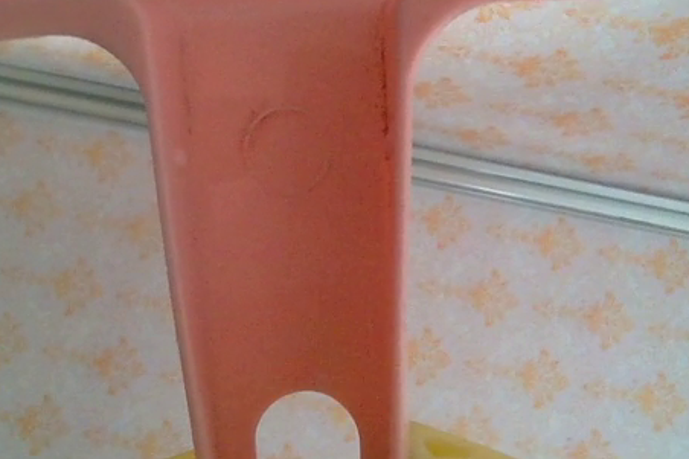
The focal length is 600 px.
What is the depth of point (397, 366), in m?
0.070
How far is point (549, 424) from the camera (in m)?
0.605
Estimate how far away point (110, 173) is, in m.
0.640
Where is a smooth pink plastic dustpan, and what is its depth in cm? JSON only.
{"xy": [270, 0], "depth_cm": 6.4}
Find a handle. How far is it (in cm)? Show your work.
Pixel: (281, 133)
Opposite edges: (177, 315), (400, 298)
Apparent size = sqrt((400 - 177)^2 + (315 - 298)^2) = 224 px
Physical size: about 2.5 cm
Depth = focal length * physical size / apparent size = 600 * 2.5 / 224 = 6.7 cm
